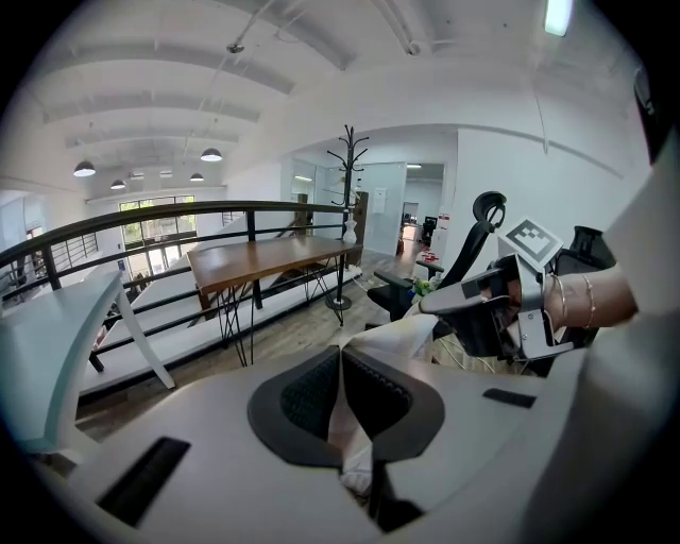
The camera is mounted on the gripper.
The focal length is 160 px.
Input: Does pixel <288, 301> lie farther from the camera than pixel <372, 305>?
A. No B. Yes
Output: A
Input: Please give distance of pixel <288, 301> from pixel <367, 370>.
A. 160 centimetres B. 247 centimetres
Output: A
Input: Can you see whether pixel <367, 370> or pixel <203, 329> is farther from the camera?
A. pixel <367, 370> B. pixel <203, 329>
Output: B
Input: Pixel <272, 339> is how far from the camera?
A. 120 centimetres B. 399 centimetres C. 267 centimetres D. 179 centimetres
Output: A
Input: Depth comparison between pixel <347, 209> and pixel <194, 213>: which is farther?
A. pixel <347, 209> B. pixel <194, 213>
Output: A
